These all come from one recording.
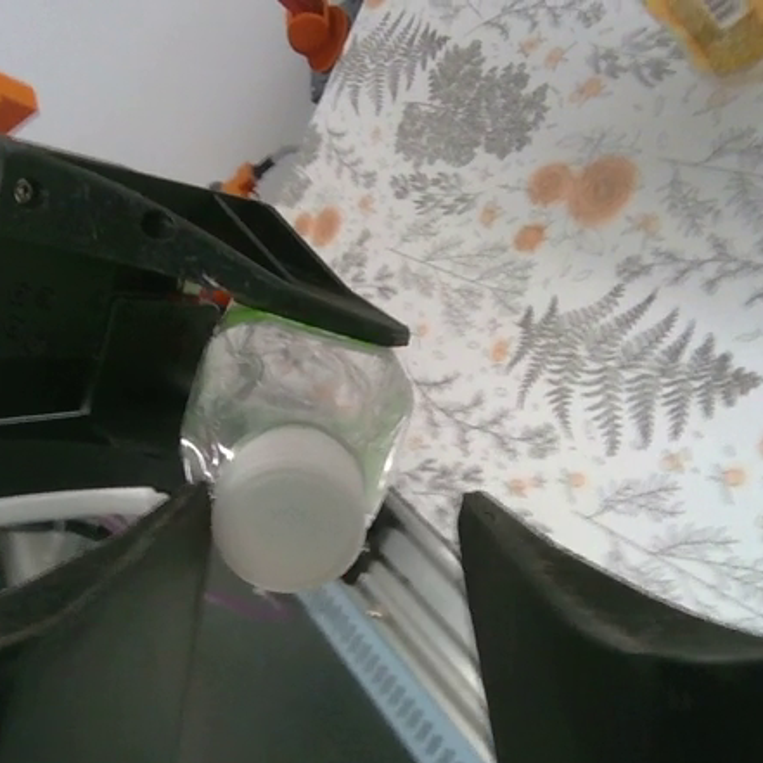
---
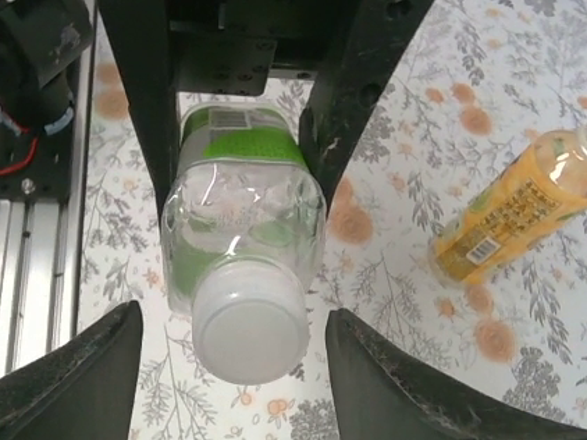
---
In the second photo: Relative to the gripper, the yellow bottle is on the right.
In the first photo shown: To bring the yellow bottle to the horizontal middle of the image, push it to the left.
